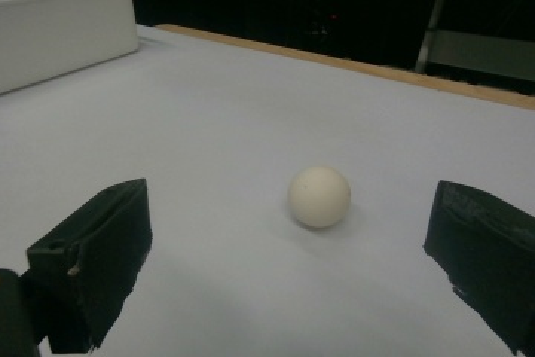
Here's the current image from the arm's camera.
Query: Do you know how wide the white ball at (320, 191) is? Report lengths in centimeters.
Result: 3.8 centimeters
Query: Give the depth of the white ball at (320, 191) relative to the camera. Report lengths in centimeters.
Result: 19.7 centimeters
